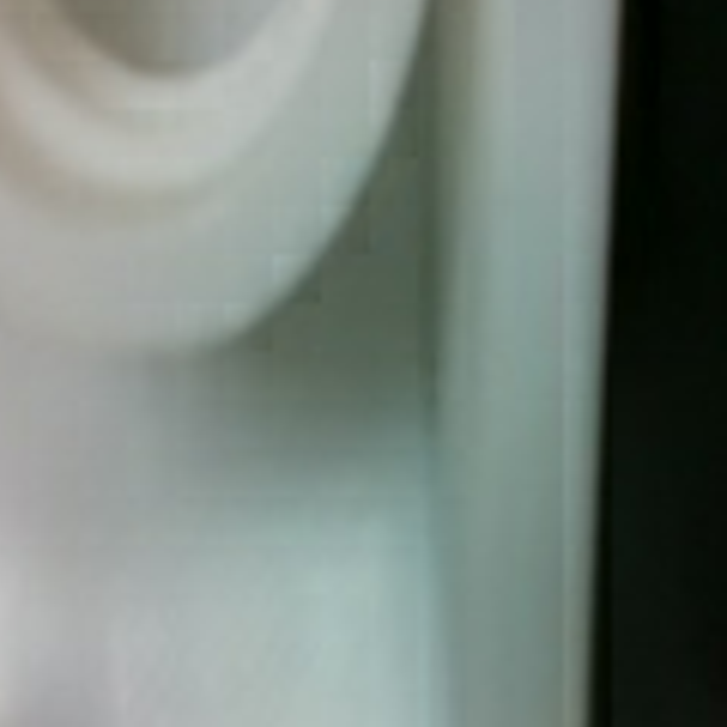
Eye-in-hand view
is pixel (x=687, y=390) further away than 6 cm from cam
Reply YES or NO.
YES

Estimate how far from the lens pixel (x=75, y=687) is. Answer in cm. Roughly is fine. Just the number.
9

What distance separates pixel (x=402, y=15) from the camera, in cm? Roughly is fine. Just the number.
8

